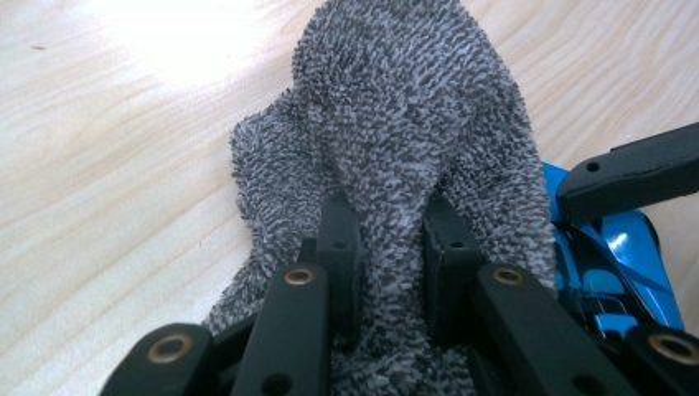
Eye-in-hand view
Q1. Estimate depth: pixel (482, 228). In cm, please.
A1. About 8.5cm.

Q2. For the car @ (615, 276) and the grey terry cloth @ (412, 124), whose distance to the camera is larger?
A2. Looks like the car.

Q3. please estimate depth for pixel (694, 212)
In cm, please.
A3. 15.2cm.

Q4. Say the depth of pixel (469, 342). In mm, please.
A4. About 74mm.

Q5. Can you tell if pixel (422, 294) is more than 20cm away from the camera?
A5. No.

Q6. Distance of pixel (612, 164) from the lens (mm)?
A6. I'd estimate 98mm.

